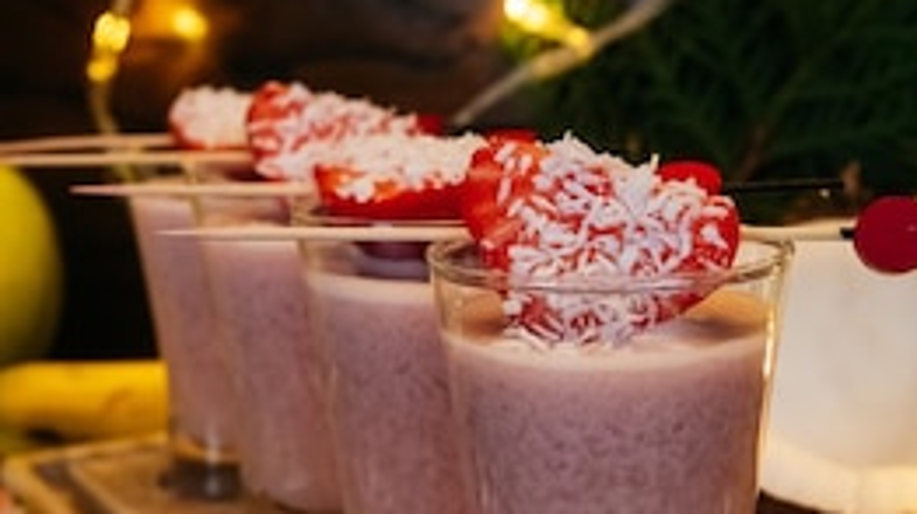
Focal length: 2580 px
**Checking: how far is the spot at pixel (306, 494) from my camera right now?**
46.2 centimetres

**Checking: how far is the strawberry slice at (593, 229) from my camera right now?**
35.0 centimetres

**Checking: how far is the banana from my camera right now?**
61.8 centimetres

**Checking: how far is the green apple from my camera right now?**
66.6 centimetres

